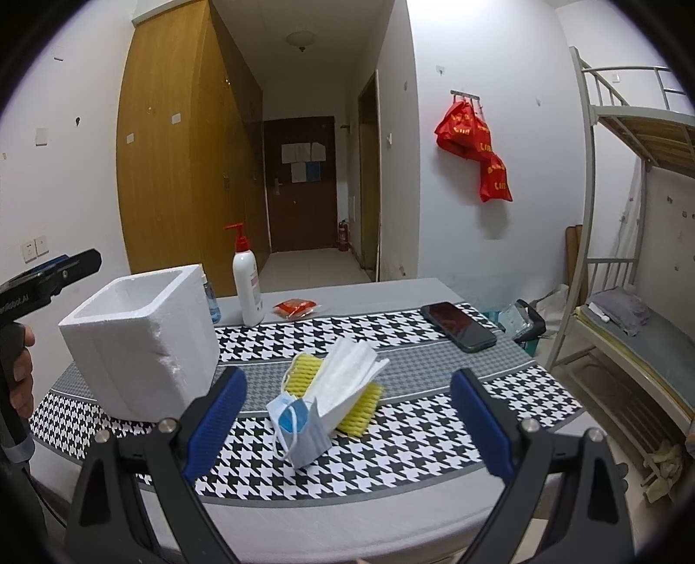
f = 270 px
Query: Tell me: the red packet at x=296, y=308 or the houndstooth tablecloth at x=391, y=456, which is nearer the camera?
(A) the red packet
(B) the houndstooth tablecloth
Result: B
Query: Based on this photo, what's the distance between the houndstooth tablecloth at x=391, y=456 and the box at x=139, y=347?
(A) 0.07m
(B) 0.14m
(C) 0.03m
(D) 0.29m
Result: D
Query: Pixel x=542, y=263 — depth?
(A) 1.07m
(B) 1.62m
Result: B
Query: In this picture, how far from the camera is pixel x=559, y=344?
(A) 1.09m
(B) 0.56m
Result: A
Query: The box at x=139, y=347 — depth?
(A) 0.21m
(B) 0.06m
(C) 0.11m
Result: A
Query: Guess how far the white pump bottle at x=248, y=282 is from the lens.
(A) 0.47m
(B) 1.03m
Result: A
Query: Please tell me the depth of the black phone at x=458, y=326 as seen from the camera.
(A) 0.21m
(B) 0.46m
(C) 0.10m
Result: B
